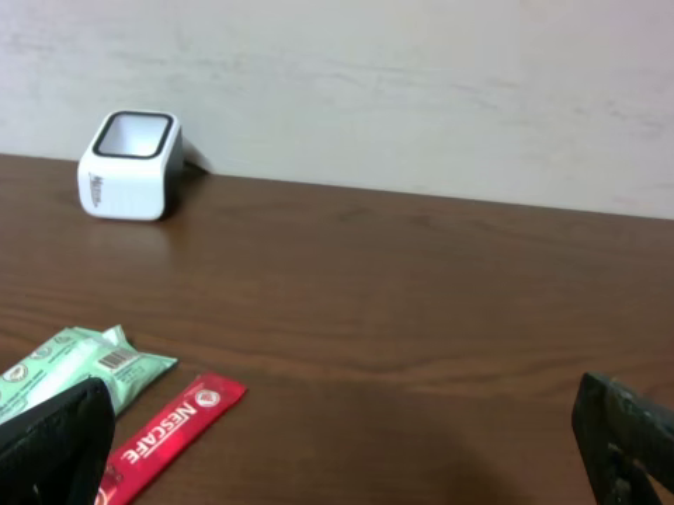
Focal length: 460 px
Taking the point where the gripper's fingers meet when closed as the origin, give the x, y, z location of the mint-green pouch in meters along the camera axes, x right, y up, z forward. (-0.161, -0.031, 0.196)
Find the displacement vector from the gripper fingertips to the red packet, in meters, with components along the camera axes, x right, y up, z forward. (-0.107, -0.080, 0.151)
